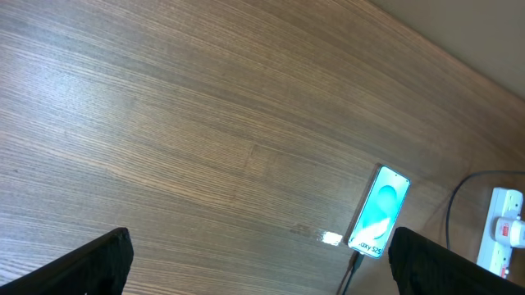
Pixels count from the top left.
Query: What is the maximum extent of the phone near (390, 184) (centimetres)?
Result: My estimate is 14 centimetres.
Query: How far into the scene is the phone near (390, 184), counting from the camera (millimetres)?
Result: I'd say 445 millimetres.
